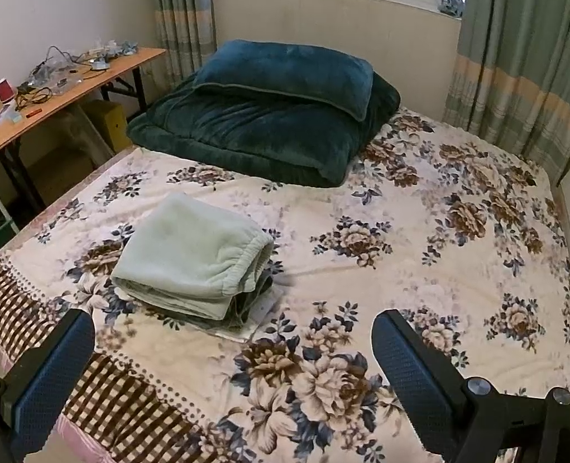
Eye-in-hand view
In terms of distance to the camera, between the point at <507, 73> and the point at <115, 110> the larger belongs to the point at <115, 110>.
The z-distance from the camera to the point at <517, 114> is 136.0 cm.
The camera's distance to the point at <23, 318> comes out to 69.7 cm.
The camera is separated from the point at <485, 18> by 110.5 cm.
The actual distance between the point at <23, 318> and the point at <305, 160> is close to 97.7 cm.
